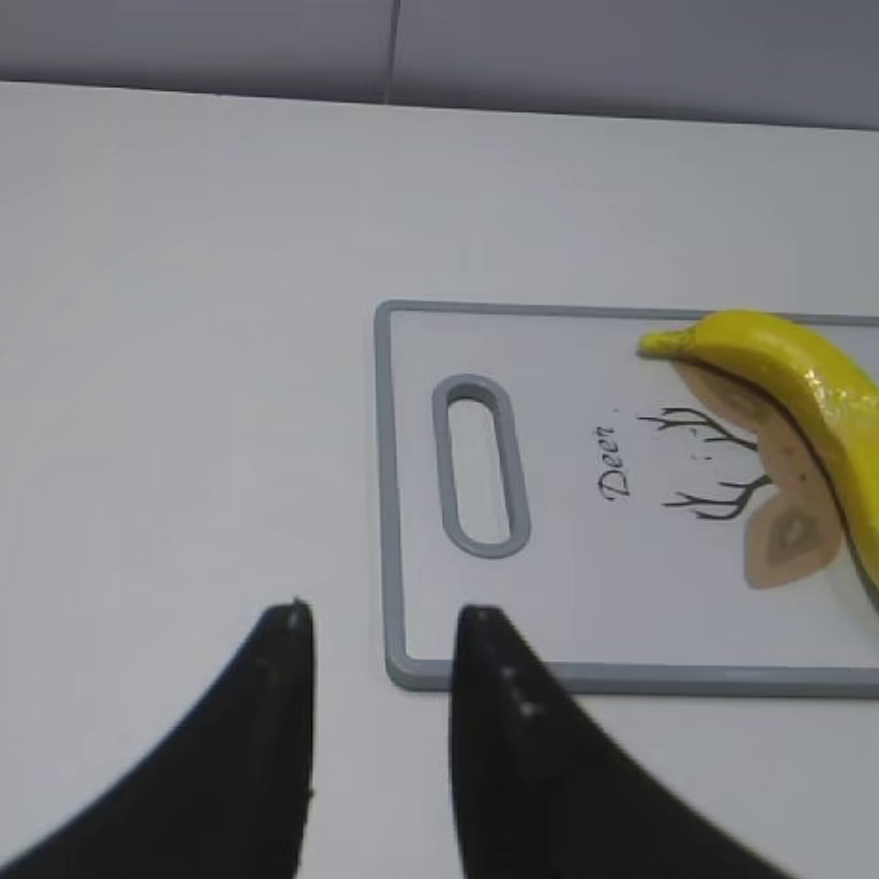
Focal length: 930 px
Q1. you're the gripper. is the banana seen at 862,447 less than 30 centimeters from your fingertips? Reply YES or NO.
A1. NO.

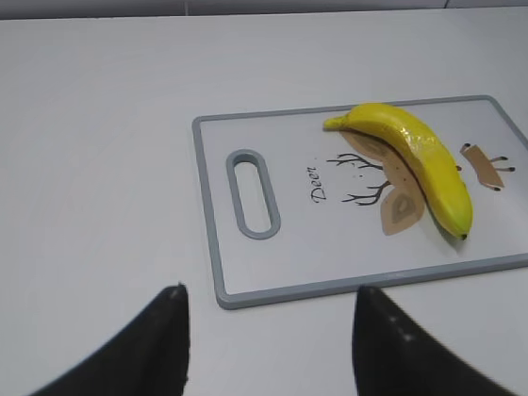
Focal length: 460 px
Q2. you're the gripper. is the banana seen at 388,123 less than 80 centimeters from your fingertips? Reply YES or NO.
A2. YES.

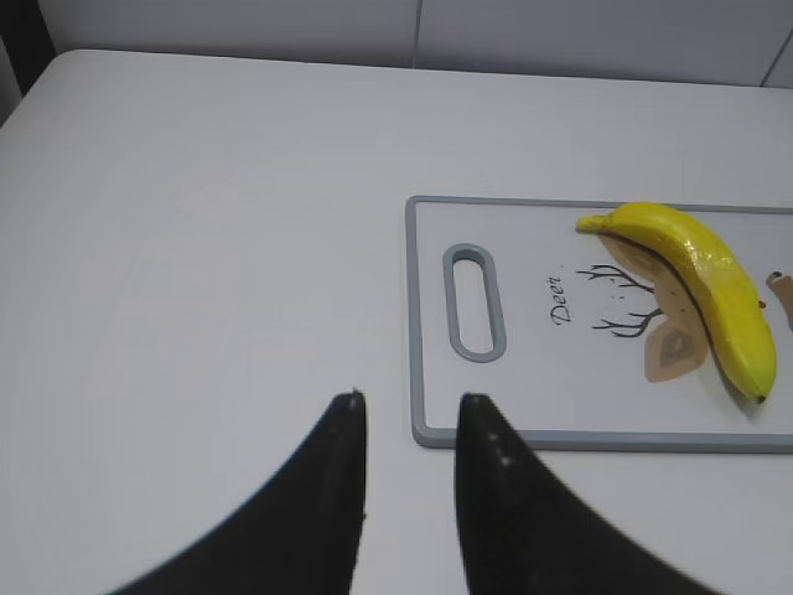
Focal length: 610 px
Q3. you're the gripper. is the board seen at 590,366 less than 80 centimeters from your fingertips? Reply YES or NO.
A3. YES.

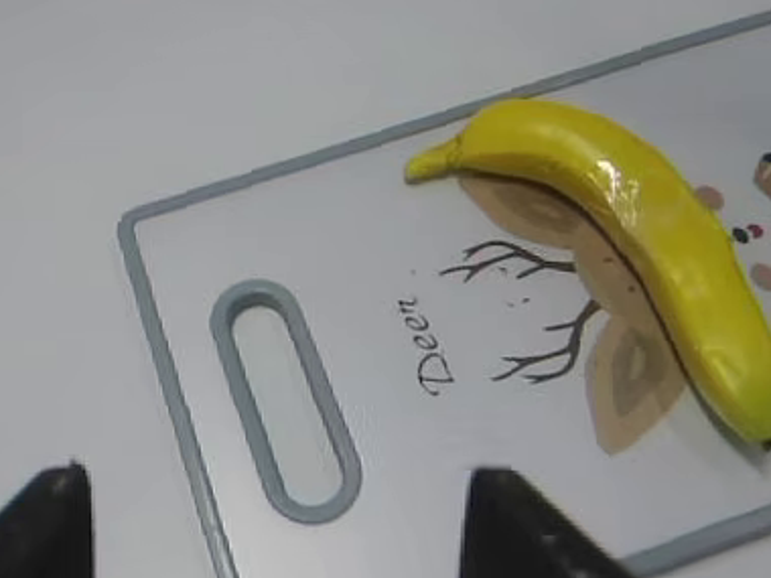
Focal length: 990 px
Q4. you're the gripper. is the board seen at 457,323 less than 20 centimeters from your fingertips? Reply YES or NO.
A4. NO.

